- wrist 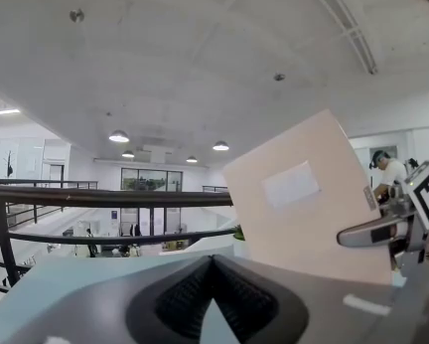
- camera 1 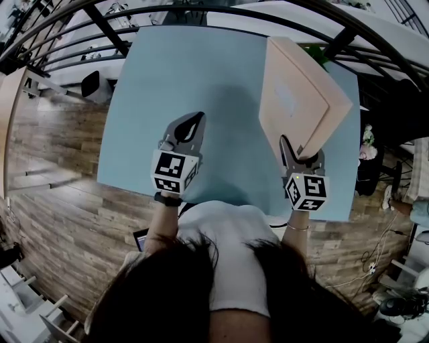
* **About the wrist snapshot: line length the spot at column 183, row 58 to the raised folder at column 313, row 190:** 3.16 m
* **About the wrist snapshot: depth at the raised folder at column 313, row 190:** 0.23 m
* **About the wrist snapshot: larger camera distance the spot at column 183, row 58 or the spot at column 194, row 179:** the spot at column 194, row 179
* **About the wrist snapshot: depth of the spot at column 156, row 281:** 0.06 m
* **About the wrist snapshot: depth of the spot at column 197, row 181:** 6.55 m
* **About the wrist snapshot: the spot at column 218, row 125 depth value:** 4.69 m
